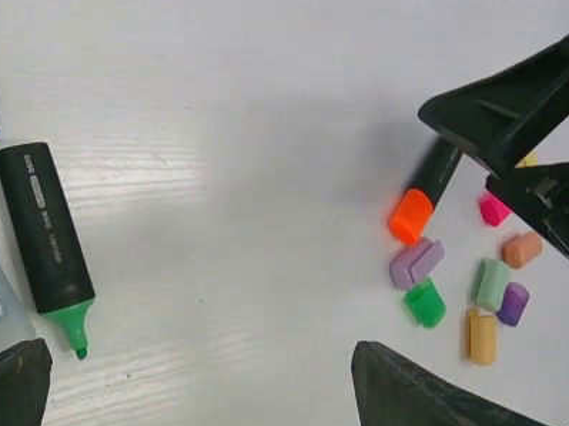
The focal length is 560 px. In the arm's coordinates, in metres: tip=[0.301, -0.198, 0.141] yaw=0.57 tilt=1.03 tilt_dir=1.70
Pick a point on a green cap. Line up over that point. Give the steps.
Green cap: pixel (70, 318)
Spot straight below the gripper: (52, 327)
Offset right in the image ≈ 0.007 m
Offset up in the image ≈ 0.004 m
Image right, in the arm's axes = (cos(yaw), sin(yaw)) = (cos(0.57), sin(0.57)) = (0.842, 0.540)
Image up, in the arm's axes = (-sin(yaw), cos(yaw)) = (-0.540, 0.842)
Move = offset right × image right + offset up × image up = 0.007 × (0.842, 0.540) + 0.004 × (-0.540, 0.842) = (0.004, 0.007) m
Goal = tip + move = (0.301, -0.198) + (0.004, 0.007) = (0.305, -0.191) m
Length of the move = √(0.004² + 0.007²) = 0.008 m
Lined up already (within 0.02 m)? 0.008 < 0.02, so yes
